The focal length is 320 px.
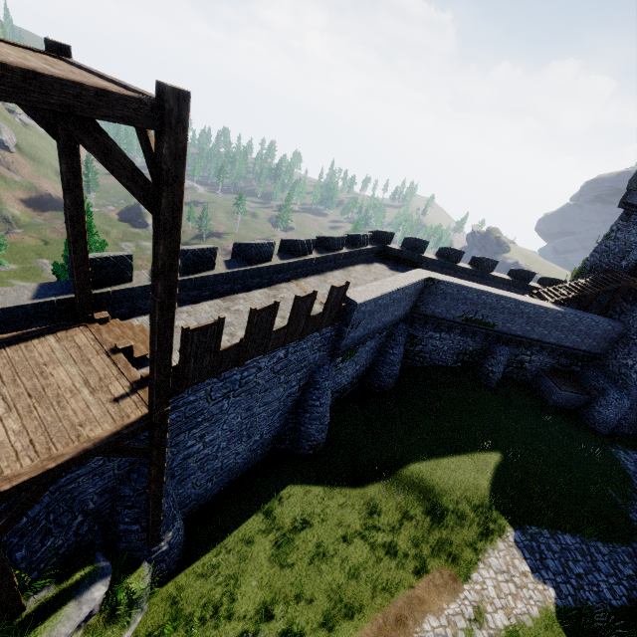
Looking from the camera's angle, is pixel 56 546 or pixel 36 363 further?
pixel 56 546

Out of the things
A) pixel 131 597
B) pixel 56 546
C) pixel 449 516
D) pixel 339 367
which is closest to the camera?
pixel 56 546

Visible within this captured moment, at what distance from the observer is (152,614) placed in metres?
9.79

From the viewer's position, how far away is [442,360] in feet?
79.4

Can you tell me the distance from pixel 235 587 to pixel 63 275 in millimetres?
15707

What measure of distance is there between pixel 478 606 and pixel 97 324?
15616mm

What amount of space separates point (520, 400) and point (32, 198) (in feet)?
326

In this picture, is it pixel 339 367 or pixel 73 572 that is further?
pixel 339 367

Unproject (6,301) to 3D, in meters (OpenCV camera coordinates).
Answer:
(-7.76, -0.43, 7.92)

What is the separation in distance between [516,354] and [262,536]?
2177 centimetres

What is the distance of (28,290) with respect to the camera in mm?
8461

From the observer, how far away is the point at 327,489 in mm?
15578

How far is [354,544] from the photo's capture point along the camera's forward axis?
43.0ft

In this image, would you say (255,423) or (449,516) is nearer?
(255,423)

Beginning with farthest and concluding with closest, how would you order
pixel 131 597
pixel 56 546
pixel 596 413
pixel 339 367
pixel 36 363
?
1. pixel 596 413
2. pixel 339 367
3. pixel 131 597
4. pixel 56 546
5. pixel 36 363

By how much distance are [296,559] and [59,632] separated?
24.6ft

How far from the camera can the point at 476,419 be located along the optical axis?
67.4ft

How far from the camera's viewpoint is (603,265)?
84.8 feet

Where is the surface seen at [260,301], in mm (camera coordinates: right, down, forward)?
(-2454, -734, 13422)

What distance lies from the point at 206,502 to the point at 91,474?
7547 millimetres

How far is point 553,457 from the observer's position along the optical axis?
19094mm

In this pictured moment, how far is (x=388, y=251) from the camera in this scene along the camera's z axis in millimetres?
22797

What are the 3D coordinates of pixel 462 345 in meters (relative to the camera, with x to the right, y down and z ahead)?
(10.62, 2.02, 23.52)
